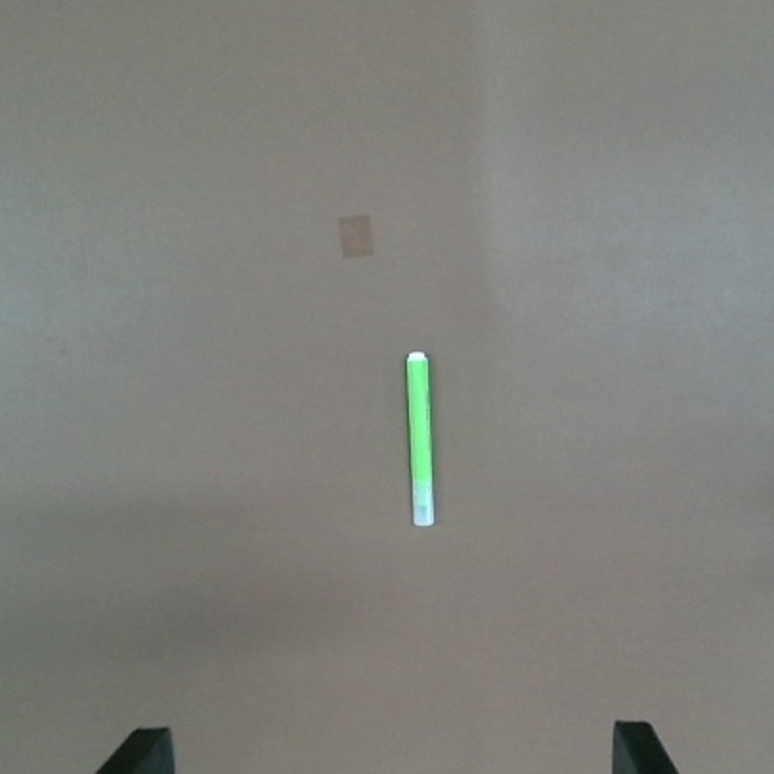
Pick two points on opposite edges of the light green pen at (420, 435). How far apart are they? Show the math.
True span ≈ 13.4 cm
Endpoints: (417, 352), (424, 526)
Span in pixels = √((424 - 417)² + (526 - 352)²) = 174 px
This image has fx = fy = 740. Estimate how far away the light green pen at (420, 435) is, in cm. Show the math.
Depth = focal length × true span / span in pixels = 740 × 13.4 / 174 = 57.0 cm
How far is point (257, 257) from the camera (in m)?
0.553
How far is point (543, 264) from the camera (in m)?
0.562
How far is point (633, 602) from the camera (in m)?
0.596
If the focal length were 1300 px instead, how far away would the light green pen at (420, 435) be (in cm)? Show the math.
Depth = focal length × true span / span in pixels = 1300 × 13.4 / 174 = 100.1 cm
